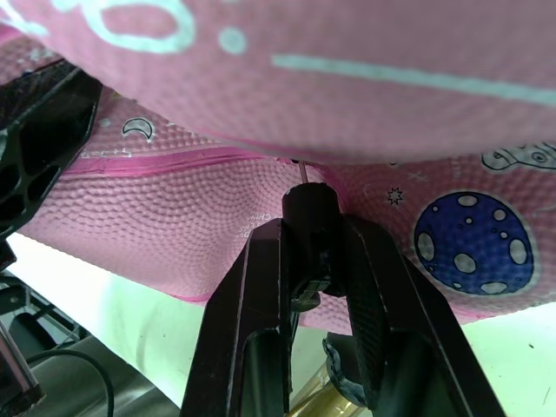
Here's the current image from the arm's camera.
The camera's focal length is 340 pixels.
Find the distance between the point at (480,307) and the black fitting at (310,218).
Approx. 4.6 cm
Depth reading at the point at (90,129)?
Approx. 8.5 cm
Distance of the point at (519,228) relative to the point at (183,184)?
Approx. 8.6 cm
Judging from the image, how far is the point at (188,107) from the point at (90,129)?
Approx. 3.9 cm
Please compute the straight-line distance between the point at (350,292) and the point at (411,189).
Approx. 3.0 cm
Compute the depth of the black fitting at (310,218) in camera coordinates.
Approx. 8.9 cm
What's the depth of the point at (411,189) in this frame?
Approx. 8.7 cm
